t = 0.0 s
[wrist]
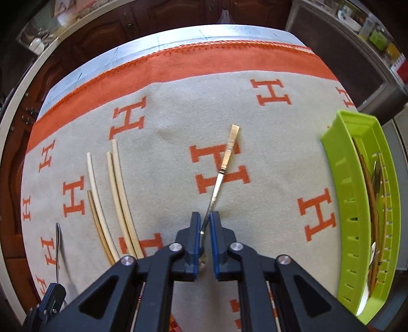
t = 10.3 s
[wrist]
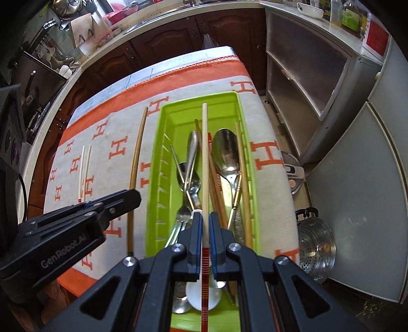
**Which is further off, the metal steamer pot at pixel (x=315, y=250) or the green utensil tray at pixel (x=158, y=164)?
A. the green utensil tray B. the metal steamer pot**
B

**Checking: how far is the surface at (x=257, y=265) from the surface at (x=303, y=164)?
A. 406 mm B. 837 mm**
B

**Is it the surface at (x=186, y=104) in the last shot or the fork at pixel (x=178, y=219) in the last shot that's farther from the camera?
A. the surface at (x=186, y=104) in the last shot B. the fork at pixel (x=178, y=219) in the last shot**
A

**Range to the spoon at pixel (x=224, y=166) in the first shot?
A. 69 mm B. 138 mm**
B

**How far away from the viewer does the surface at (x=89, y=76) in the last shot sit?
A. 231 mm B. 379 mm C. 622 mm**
C

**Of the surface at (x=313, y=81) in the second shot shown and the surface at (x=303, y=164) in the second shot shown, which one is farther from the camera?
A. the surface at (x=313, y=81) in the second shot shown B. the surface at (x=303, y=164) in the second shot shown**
B

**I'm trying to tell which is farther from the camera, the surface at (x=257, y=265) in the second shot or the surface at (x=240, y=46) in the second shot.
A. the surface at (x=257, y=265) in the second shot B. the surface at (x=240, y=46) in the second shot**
B

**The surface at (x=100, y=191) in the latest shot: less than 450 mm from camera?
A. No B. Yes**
B

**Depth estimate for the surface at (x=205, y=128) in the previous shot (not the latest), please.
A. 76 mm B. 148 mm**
B

